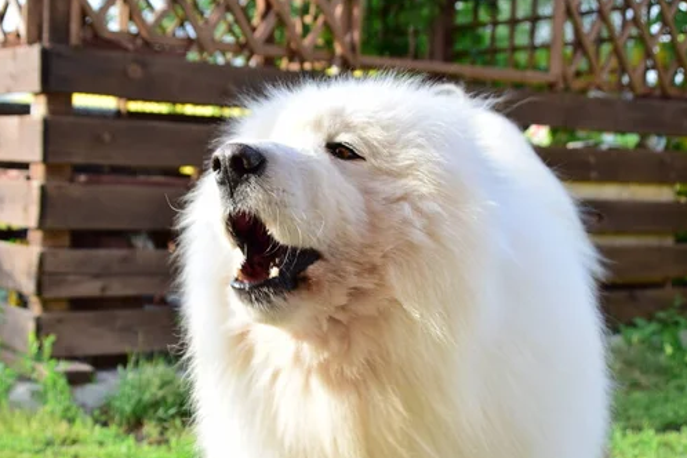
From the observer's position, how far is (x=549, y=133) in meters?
7.33

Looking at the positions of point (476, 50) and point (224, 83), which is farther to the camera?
point (476, 50)

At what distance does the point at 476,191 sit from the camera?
7.26ft

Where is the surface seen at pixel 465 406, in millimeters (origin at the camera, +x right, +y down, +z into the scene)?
(261, 379, 2172)

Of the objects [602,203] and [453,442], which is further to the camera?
[602,203]

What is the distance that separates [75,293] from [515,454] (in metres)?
3.30

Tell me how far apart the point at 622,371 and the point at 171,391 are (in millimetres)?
2744

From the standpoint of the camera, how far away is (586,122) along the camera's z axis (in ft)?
22.2

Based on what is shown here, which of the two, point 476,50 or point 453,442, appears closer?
point 453,442

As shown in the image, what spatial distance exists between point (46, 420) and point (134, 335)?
817mm

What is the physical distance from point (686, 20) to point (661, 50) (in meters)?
0.77

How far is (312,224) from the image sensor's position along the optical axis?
83.7 inches

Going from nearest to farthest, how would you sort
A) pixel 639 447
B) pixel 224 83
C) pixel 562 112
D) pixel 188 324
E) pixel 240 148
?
1. pixel 240 148
2. pixel 188 324
3. pixel 639 447
4. pixel 224 83
5. pixel 562 112

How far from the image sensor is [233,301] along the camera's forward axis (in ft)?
7.49

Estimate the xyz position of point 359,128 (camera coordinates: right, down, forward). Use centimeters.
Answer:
(4, -22, 228)

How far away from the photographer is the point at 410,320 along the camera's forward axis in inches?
86.0

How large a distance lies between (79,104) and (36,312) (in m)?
2.00

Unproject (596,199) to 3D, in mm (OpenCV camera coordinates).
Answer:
(1713, -201, 6887)

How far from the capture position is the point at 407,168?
7.33 feet

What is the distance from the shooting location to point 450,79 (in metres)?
6.43

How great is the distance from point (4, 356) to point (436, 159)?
3700mm

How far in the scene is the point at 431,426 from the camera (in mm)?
2200

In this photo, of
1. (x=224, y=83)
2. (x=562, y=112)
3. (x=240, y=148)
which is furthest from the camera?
(x=562, y=112)
